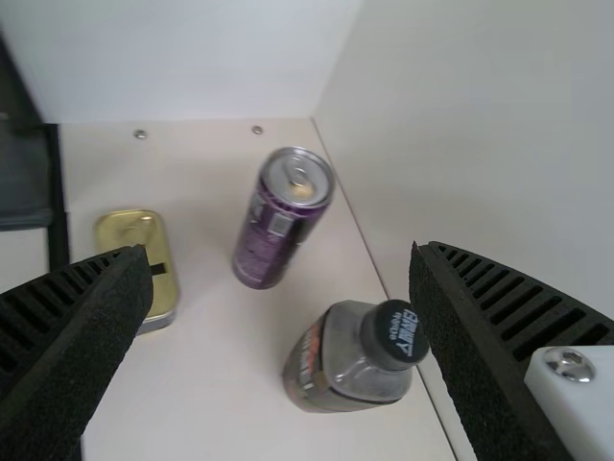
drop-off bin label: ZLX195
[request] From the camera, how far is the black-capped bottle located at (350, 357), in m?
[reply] Roughly 0.236 m
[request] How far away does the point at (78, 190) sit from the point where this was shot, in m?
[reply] Roughly 0.377 m
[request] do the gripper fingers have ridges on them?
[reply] yes, both fingers have ridges.
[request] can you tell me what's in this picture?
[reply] a robot gripper with dark ridged fingers is over a white surface holding a purple can, a clear bottle with a black cap and a small gold-colored tin-like item.
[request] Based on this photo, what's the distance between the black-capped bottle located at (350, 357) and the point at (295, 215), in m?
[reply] Roughly 0.100 m
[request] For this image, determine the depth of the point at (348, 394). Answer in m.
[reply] Roughly 0.241 m
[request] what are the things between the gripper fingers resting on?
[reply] they're resting on a flat white surface.
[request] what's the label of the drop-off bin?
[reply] the drop-off bin's label is ZLX195.
